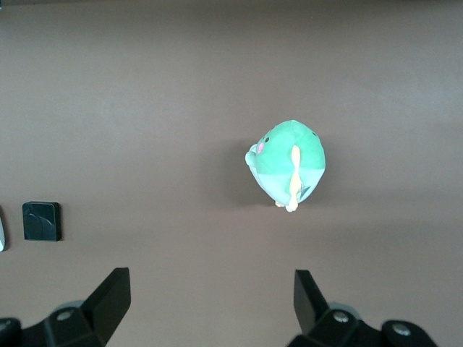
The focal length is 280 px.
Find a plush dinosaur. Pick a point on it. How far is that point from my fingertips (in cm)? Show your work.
Where the fingertips would meet: pixel (214, 276), depth ~ 16.4 cm
Plush dinosaur: pixel (286, 164), depth ~ 38.7 cm
Forward = object depth - fingertip depth = 38.7 - 16.4 = 22.3 cm
Right of the fingertips ~ 8.5 cm
Down from the fingertips ~ -7.4 cm
Distance = sqrt(forward**2 + right**2 + down**2) = sqrt(22.3**2 + 8.5**2 + (-7.4)**2) = 25.0 cm
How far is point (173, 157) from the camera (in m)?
0.576
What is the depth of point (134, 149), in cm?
57.8
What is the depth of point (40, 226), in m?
0.594
